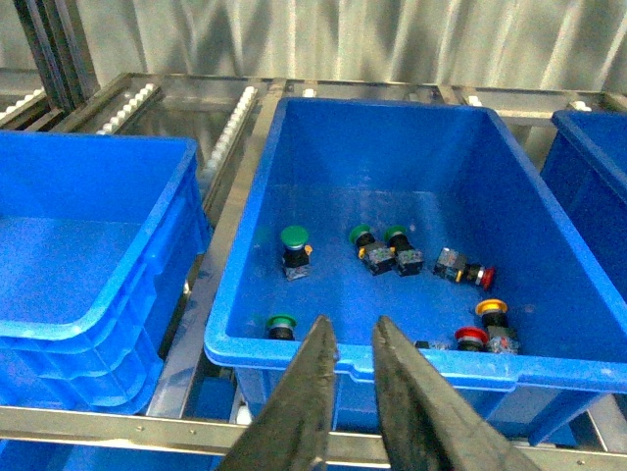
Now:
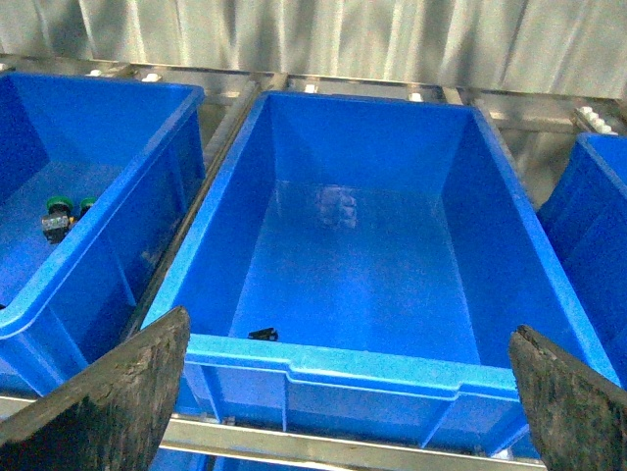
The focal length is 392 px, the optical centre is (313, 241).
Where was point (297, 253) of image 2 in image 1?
hidden
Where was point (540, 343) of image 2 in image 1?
on the gripper
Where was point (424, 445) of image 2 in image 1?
hidden
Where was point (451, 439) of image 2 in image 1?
hidden
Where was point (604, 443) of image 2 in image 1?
on the gripper
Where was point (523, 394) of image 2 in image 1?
on the gripper
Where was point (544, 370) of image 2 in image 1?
on the gripper
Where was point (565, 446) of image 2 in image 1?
on the gripper
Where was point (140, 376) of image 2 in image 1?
on the gripper
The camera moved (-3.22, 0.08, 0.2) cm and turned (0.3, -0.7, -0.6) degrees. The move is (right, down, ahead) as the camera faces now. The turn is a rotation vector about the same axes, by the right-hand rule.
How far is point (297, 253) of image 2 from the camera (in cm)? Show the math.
In image 1: hidden, so can't triangulate
Depth ~ 61.2 cm
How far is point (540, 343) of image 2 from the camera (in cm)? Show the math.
In image 1: it moves with the camera, so can't triangulate
Depth ~ 8.7 cm
